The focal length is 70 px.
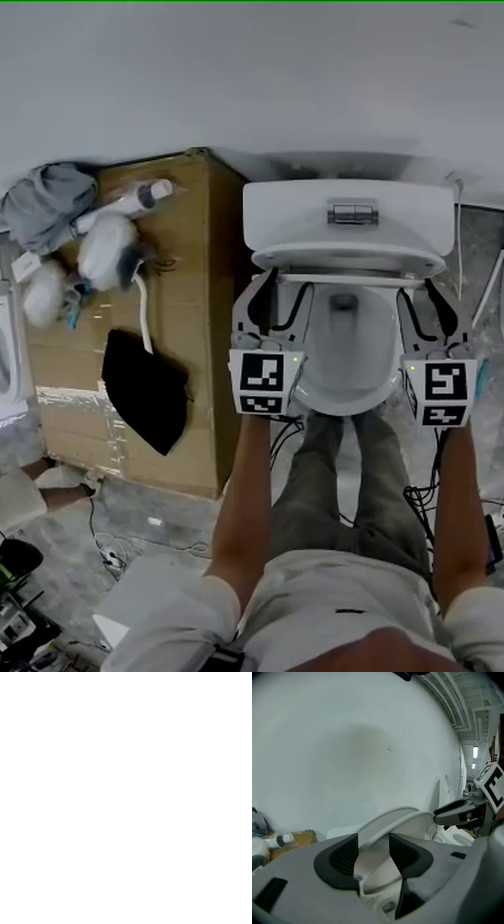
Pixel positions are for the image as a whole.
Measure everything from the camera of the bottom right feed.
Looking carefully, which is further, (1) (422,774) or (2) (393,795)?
(1) (422,774)

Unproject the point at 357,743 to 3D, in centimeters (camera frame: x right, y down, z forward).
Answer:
(-8.8, -23.9, 27.4)

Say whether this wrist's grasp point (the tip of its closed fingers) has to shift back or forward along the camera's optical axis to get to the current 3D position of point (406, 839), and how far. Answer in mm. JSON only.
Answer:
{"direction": "back", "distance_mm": 38}

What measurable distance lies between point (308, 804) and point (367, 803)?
0.27 m

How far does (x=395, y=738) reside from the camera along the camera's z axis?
0.35 meters

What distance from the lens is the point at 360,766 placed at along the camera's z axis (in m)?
0.31

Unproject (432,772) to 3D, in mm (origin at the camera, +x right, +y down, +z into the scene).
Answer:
(513, -236, 600)

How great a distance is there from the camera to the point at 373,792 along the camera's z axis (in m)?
0.36

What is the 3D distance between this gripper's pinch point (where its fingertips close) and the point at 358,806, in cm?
25.1

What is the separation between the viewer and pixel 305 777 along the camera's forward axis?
211mm

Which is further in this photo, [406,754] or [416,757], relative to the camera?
[416,757]

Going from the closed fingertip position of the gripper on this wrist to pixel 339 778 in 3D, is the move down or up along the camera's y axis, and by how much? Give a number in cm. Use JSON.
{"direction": "up", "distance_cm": 13.4}

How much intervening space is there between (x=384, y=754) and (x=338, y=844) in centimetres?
39.5

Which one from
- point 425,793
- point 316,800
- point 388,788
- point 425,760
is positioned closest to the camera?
point 316,800

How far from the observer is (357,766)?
30.2 centimetres

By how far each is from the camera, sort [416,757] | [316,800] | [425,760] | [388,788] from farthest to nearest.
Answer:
[425,760], [416,757], [388,788], [316,800]

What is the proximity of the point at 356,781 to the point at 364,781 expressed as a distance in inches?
1.35

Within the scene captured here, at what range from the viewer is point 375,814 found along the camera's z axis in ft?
1.31

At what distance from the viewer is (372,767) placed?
13.14 inches

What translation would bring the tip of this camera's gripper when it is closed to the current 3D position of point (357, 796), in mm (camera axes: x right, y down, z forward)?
(-92, -58, 222)

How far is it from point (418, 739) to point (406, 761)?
25.2 centimetres

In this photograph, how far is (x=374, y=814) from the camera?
397 mm

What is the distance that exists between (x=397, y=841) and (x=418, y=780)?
55.1 cm

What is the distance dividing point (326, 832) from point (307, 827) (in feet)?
0.31

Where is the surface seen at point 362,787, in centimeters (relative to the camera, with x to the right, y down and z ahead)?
(-7.1, -5.1, 33.2)

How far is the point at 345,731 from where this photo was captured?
0.24 metres

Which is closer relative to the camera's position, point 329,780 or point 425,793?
point 329,780
